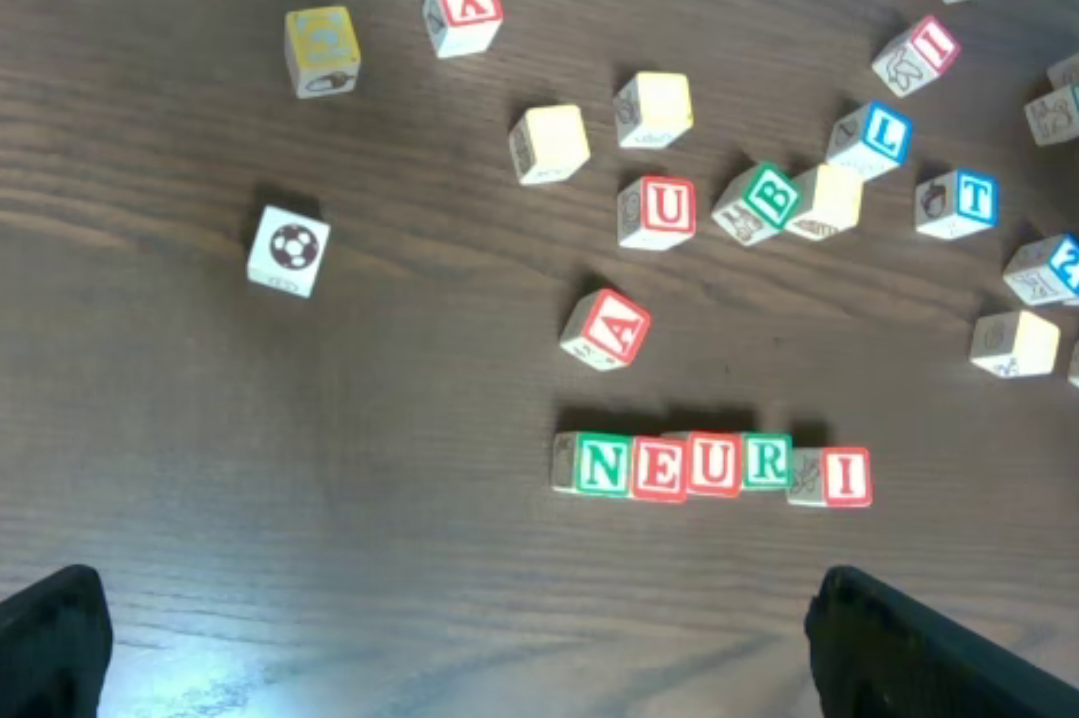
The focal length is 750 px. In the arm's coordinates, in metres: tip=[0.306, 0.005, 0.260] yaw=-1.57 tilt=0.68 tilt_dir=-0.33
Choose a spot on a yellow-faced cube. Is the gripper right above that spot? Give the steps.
Yellow-faced cube: pixel (547, 138)
Where the gripper would land: (303, 517)
Error right in the image ≈ 0.110 m
Error up in the image ≈ 0.187 m
Image right, in the arm's axes = (cos(yaw), sin(yaw)) = (cos(-1.57), sin(-1.57)) = (0.001, -1.000)
Image up, in the arm's axes = (-sin(yaw), cos(yaw)) = (1.000, 0.001)
Move = error right * image right + error up * image up = 0.110 * (0.001, -1.000) + 0.187 * (1.000, 0.001) = (0.187, -0.110) m
Goal = tip + move = (0.306, 0.005) + (0.187, -0.110) = (0.493, -0.105) m
Length of the move = sqrt(0.187^2 + (-0.110)^2) = 0.217 m
Lined up (within 0.02 m)? 0.217 >= 0.02, so no
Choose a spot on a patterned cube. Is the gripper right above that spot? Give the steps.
Patterned cube: pixel (655, 102)
Where the gripper would land: (303, 517)
Error right in the image ≈ 0.171 m
Error up in the image ≈ 0.216 m
Image right, in the arm's axes = (cos(yaw), sin(yaw)) = (cos(-1.57), sin(-1.57)) = (0.001, -1.000)
Image up, in the arm's axes = (-sin(yaw), cos(yaw)) = (1.000, 0.001)
Move = error right * image right + error up * image up = 0.171 * (0.001, -1.000) + 0.216 * (1.000, 0.001) = (0.216, -0.171) m
Goal = tip + move = (0.306, 0.005) + (0.216, -0.171) = (0.522, -0.166) m
Length of the move = sqrt(0.216^2 + (-0.171)^2) = 0.275 m
Lined up (within 0.02 m)? 0.275 >= 0.02, so no
